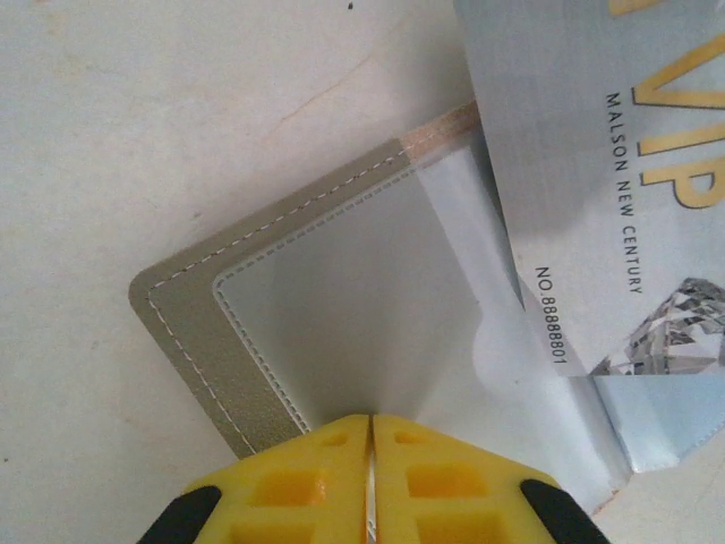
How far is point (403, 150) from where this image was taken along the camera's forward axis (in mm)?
96

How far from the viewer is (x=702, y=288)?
0.082 meters

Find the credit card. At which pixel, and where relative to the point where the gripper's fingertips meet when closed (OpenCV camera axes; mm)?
(589, 170), offset (40, -53, -12)

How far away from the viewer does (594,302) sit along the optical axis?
0.305ft

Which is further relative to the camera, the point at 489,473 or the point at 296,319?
the point at 296,319

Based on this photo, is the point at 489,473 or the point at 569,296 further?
the point at 569,296

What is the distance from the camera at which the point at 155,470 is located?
90 millimetres

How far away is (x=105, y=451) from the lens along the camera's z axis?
8.7 centimetres

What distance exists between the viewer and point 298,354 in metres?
0.093

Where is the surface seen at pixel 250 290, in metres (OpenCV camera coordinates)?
(-0.023, 0.004, 0.090)

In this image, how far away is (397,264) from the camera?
0.315 feet

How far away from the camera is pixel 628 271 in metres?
0.087

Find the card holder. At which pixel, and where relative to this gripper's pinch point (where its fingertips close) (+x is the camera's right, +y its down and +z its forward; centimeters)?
[194,329], offset (-3.5, -2.3, -0.5)

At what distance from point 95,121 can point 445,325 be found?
8.1 cm

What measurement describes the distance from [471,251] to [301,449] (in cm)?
5.5

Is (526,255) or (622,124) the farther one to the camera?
(526,255)

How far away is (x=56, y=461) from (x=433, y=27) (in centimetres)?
11.7

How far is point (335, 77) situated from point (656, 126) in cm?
5.9

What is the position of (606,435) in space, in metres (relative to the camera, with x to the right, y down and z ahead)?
(0.063, 0.042, 0.114)
